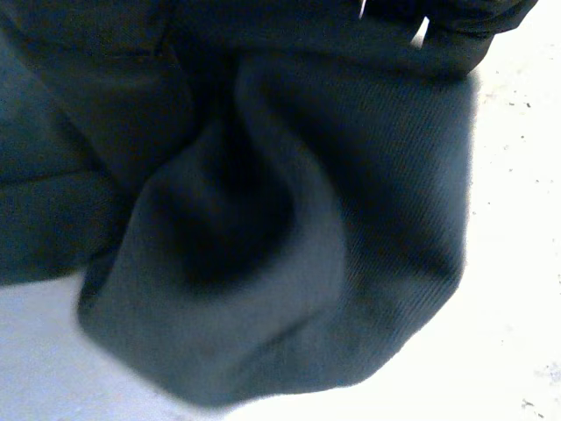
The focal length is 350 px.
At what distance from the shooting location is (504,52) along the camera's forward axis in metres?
0.60

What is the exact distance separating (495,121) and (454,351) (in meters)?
0.38

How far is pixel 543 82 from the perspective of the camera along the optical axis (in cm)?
56.0

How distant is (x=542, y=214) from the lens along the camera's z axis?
52.0cm

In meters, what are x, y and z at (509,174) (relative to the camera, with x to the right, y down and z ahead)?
(0.374, -0.053, 0.551)

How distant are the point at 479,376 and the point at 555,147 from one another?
370 mm

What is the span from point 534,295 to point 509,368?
0.369 feet

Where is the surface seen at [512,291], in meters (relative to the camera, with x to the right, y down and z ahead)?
(0.353, 0.126, 0.514)

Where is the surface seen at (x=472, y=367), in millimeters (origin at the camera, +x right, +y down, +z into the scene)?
(292, 241, 514)

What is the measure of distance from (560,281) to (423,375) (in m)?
0.24

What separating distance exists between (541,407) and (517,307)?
132mm

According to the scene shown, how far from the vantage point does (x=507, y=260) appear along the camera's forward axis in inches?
20.70

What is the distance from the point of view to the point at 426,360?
540 mm

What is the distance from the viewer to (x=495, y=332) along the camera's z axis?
0.51m

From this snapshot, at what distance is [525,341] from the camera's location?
494 mm

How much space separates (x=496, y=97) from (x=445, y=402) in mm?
502

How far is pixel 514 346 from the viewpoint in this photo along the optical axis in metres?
0.50

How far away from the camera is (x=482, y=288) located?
1.741 feet
